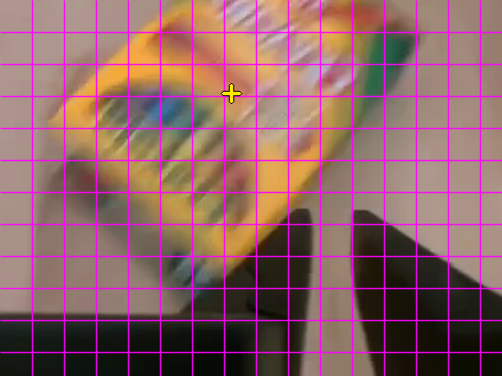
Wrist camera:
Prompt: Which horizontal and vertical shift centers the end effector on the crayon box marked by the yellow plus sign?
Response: The move is 0.030 meters left and 0.024 meters up.

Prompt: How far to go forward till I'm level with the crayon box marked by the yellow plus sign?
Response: Roughly 0.038 meters.

